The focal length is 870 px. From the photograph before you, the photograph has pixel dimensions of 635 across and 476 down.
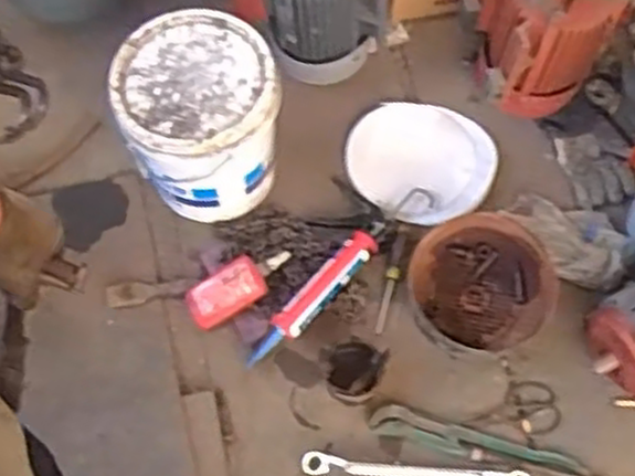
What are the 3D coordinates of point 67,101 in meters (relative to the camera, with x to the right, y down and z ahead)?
(-0.523, -0.287, 1.802)

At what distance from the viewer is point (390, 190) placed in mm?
1660

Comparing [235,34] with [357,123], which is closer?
[235,34]

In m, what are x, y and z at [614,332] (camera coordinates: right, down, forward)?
(0.492, 0.157, 1.444)

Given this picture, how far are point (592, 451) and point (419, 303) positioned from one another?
0.386 metres

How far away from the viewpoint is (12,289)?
0.791 meters

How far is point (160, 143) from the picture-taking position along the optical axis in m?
1.397

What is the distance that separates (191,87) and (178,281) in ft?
1.229

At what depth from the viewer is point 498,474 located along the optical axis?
57.20 inches

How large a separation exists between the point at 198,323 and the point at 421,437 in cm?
44.5

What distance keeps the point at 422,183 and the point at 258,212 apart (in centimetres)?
31.6

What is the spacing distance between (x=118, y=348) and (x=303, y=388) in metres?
0.345

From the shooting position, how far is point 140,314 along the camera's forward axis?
1586 millimetres

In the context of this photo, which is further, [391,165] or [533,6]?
[391,165]

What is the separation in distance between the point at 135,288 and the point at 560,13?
0.889 metres

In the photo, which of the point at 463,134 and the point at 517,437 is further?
the point at 463,134

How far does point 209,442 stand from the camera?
4.966 ft

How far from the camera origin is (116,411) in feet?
5.015

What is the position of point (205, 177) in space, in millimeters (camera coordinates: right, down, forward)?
(-191, -104, 1480)

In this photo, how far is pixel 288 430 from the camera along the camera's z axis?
1512 millimetres

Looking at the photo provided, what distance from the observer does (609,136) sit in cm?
168.6
